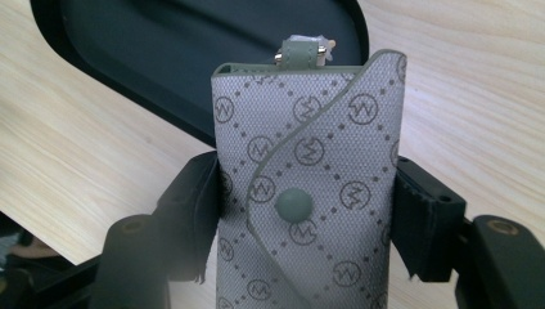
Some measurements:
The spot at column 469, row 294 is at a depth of 0.06 meters.
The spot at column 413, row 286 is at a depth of 0.22 meters.
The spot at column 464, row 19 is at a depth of 0.20 meters.
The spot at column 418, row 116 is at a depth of 0.21 meters.
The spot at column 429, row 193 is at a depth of 0.07 meters.
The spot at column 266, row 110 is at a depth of 0.07 meters.
